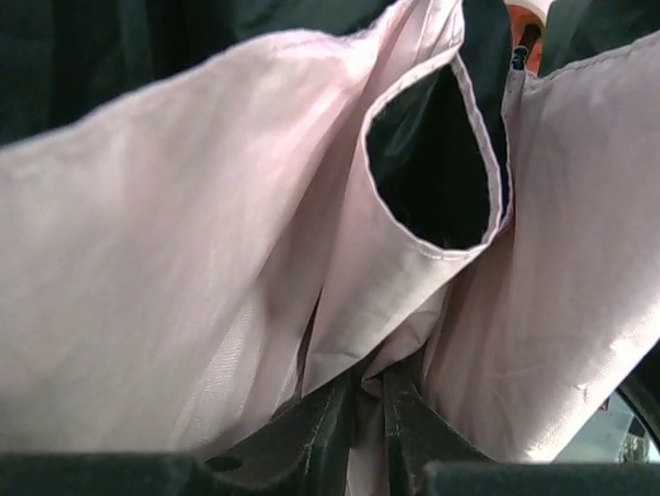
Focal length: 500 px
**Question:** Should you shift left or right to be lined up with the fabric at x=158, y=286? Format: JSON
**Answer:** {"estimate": "left"}

